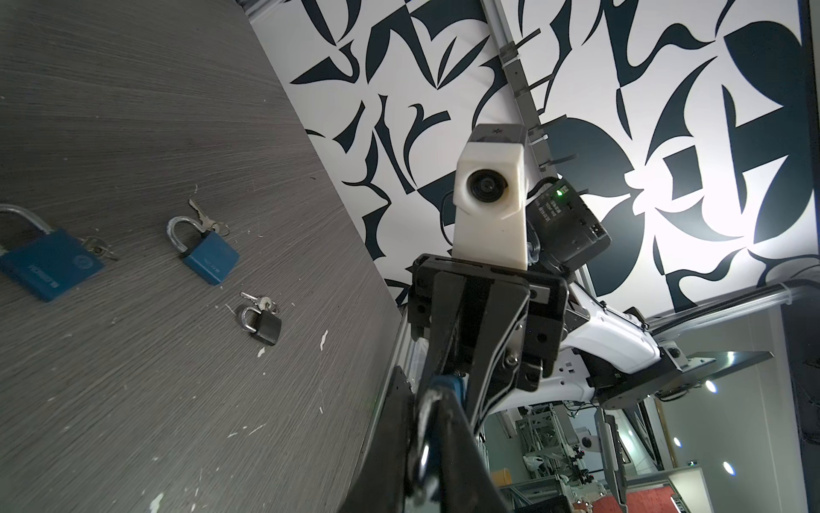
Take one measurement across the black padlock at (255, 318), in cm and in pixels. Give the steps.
Physical size ≈ 5.0 cm
Opposite edges: (242, 310), (279, 334)
Size in pixels = √((279 − 242)² + (334 − 310)²) = 44 px
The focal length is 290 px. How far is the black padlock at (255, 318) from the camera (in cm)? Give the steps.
Distance = focal length × physical size / size in pixels = 290 × 5.0 / 44 = 33.0 cm
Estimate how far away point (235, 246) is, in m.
0.350
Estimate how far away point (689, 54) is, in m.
0.552
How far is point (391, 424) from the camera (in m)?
0.080
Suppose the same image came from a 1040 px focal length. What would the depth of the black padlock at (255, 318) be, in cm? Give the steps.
Distance = focal length × physical size / size in pixels = 1040 × 5.0 / 44 = 118.2 cm
